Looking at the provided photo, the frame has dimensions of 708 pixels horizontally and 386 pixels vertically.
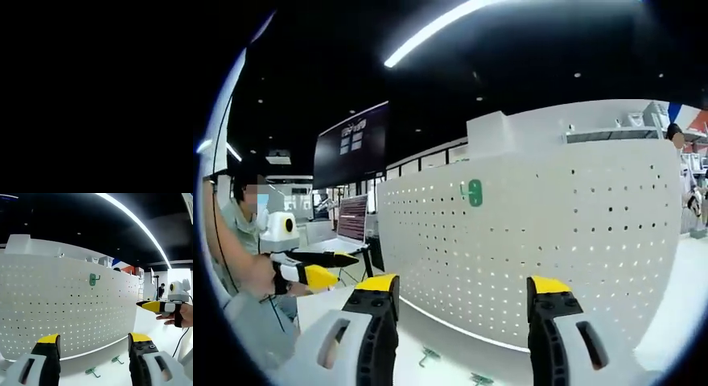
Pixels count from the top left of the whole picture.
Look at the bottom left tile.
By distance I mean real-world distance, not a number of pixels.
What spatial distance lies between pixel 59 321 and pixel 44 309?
2.50 inches

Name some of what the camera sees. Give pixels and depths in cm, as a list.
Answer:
- upright white pegboard (57, 304): 25.6 cm

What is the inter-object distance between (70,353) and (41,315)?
0.194 meters

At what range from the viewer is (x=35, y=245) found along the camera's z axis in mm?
2055

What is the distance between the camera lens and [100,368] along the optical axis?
9.04 inches

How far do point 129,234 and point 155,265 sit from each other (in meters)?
3.024

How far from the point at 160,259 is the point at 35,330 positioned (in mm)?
5172

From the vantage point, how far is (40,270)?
0.725ft

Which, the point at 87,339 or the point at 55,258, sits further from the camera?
the point at 87,339

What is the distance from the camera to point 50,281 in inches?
9.46

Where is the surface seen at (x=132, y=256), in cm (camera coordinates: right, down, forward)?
(162.5, -149.2, 367.7)

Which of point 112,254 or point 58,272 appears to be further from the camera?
point 112,254

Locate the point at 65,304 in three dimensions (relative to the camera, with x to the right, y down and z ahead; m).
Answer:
(-0.098, 0.045, 0.270)

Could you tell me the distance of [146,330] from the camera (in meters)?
0.554

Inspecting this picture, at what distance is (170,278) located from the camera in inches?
158.76

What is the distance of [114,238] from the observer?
8.493 feet

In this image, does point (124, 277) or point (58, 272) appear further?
point (124, 277)

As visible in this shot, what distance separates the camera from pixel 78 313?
299mm
